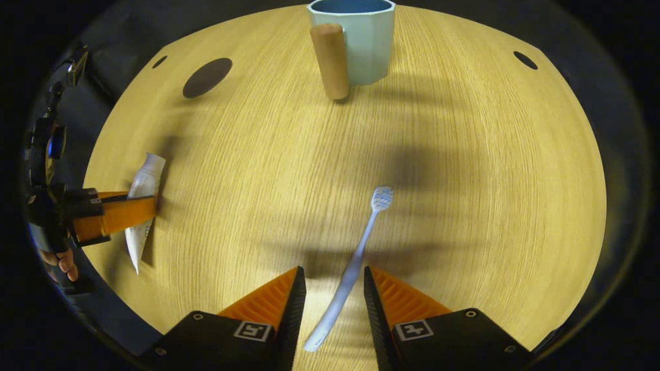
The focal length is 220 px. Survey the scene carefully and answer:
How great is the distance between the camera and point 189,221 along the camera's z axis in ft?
0.574

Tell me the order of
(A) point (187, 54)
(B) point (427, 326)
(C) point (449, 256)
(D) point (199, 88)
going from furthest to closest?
(A) point (187, 54)
(D) point (199, 88)
(C) point (449, 256)
(B) point (427, 326)

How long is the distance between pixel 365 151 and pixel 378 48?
11.2 cm

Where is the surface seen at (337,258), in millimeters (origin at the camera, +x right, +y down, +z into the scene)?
(6, 62, 150)

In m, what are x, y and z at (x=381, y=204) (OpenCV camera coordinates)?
(0.039, 0.017, 0.156)

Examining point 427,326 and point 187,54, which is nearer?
point 427,326

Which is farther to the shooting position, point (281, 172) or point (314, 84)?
point (314, 84)

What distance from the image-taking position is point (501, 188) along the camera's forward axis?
0.144 m

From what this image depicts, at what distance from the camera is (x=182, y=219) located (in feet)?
0.579

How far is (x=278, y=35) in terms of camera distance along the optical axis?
24.9cm

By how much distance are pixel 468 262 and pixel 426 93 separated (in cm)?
18.5

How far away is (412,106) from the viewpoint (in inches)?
7.01

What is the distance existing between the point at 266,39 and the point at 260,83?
0.137 m

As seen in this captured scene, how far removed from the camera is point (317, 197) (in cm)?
16.5

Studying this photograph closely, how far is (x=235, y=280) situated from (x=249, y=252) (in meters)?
0.036

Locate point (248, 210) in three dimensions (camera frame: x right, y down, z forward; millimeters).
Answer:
(-70, 25, 170)

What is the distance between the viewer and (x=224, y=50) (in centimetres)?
25.9

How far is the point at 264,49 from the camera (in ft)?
0.781

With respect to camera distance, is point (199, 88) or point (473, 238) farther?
point (199, 88)

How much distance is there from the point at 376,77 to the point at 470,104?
4.18 inches

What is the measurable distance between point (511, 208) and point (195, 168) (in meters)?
0.315

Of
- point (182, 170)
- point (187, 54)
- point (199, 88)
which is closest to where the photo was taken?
point (182, 170)

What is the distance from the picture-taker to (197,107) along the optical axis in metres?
0.219
